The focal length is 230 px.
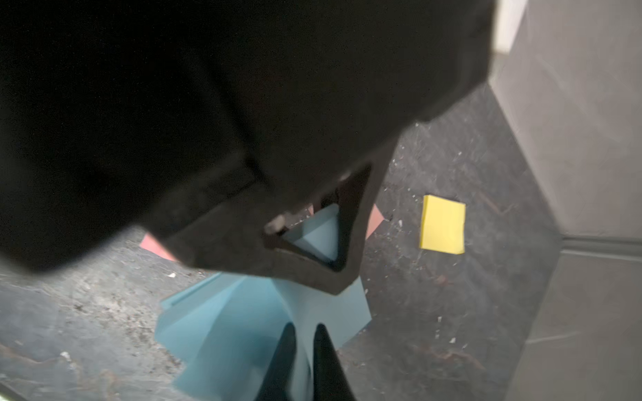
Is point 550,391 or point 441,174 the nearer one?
point 441,174

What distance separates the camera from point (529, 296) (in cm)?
50.4

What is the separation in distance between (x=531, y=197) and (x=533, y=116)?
15.4cm

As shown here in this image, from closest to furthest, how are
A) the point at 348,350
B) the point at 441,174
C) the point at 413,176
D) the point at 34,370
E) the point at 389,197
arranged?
the point at 34,370, the point at 348,350, the point at 389,197, the point at 413,176, the point at 441,174

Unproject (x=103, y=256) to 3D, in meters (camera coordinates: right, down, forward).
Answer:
(-0.189, 0.046, 0.192)

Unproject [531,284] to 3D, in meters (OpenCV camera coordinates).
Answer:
(0.435, 0.163, 0.508)

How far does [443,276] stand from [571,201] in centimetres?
41.0

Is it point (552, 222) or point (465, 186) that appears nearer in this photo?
point (465, 186)

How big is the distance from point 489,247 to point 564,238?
298 millimetres

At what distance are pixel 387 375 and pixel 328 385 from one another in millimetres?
334

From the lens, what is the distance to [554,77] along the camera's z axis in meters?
0.434

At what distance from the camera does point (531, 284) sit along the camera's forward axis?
0.508 metres

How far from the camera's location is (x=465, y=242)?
1.363 feet

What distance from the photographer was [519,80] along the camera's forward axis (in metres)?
0.462

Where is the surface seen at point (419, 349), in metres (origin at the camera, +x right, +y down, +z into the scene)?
(0.147, 0.209, 0.360)

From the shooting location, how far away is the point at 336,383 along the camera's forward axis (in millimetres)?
64

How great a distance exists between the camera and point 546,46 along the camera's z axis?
1.360ft

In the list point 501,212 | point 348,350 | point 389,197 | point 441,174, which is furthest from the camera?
point 501,212

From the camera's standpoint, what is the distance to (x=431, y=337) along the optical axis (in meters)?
0.372

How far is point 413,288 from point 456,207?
0.143 meters

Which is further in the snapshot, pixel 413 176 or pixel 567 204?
pixel 567 204

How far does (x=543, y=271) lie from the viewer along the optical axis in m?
0.532

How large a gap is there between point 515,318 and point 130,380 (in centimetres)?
62.1
